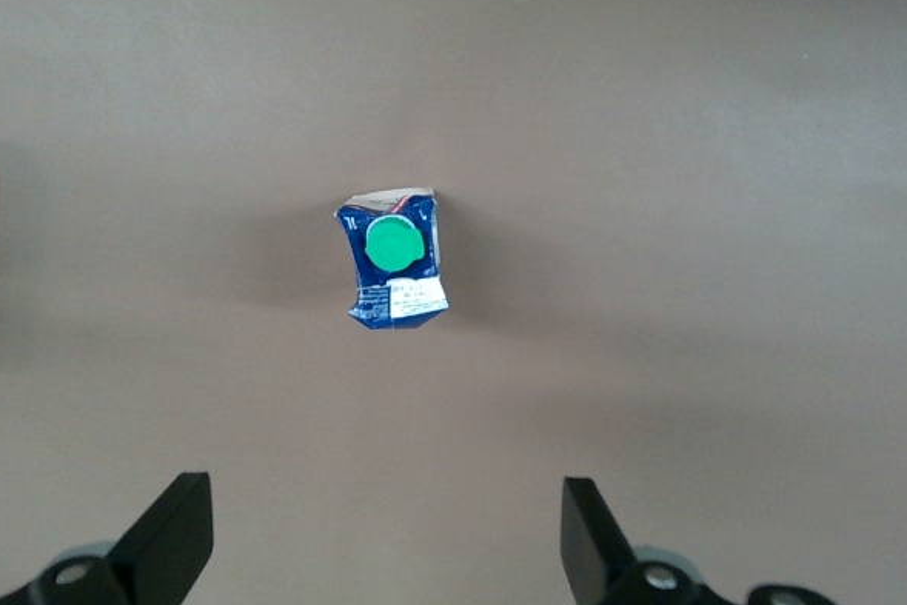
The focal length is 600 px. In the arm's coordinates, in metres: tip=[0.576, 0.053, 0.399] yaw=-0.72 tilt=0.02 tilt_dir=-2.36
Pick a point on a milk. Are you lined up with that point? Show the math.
Milk: pixel (394, 259)
Spot straight below the gripper: (411, 327)
Offset right in the picture ≈ -0.009 m
Offset up in the picture ≈ 0.042 m
Picture right, in the arm's axes = (cos(yaw), sin(yaw)) = (cos(-0.72), sin(-0.72)) = (0.752, -0.659)
Picture up, in the arm's axes = (-sin(yaw), cos(yaw)) = (0.659, 0.752)
Move = offset right × picture right + offset up × picture up = -0.009 × (0.752, -0.659) + 0.042 × (0.659, 0.752) = (0.021, 0.038) m
Target = tip + move = (0.576, 0.053) + (0.021, 0.038) = (0.597, 0.091) m
Distance to move = √(0.021² + 0.038²) = 0.043 m
Lined up (within 0.02 m)? 0.043 ≥ 0.02, so no
